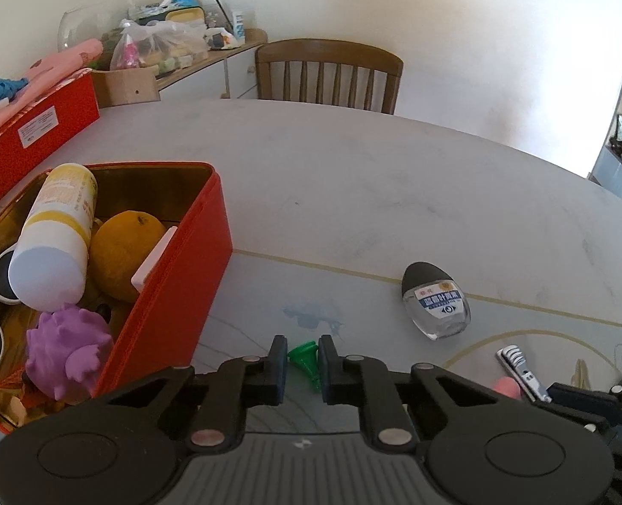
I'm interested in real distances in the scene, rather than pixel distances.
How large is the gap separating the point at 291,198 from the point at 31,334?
216 millimetres

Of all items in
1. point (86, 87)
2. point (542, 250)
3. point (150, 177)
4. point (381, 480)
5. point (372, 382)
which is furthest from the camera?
point (86, 87)

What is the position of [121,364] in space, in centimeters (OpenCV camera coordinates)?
(-6.9, 4.0, 9.7)

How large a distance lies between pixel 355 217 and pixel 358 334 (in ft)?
0.344

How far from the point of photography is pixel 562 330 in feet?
0.574

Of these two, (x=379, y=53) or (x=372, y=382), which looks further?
(x=379, y=53)

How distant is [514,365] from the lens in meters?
0.153

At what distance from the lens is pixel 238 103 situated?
0.439 meters

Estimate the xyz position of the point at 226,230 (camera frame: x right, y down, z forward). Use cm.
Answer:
(-5.5, -1.5, 20.3)

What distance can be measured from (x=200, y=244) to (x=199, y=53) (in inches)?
25.69

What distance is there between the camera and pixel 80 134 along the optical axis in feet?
1.346

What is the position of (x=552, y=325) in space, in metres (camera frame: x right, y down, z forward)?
(0.177, 0.050, 0.179)

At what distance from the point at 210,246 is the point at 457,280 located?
165 mm

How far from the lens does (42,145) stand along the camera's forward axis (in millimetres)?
343

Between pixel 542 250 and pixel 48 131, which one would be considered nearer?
pixel 542 250

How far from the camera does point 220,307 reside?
0.187 metres

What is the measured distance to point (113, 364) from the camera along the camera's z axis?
94 mm

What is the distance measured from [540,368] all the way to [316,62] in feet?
3.275

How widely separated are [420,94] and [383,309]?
0.977 meters

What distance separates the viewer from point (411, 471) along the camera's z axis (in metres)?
0.048

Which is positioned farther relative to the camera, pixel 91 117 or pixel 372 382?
pixel 91 117

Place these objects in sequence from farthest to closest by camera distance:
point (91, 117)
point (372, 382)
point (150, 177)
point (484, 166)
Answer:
point (91, 117)
point (484, 166)
point (150, 177)
point (372, 382)

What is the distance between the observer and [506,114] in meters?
0.871
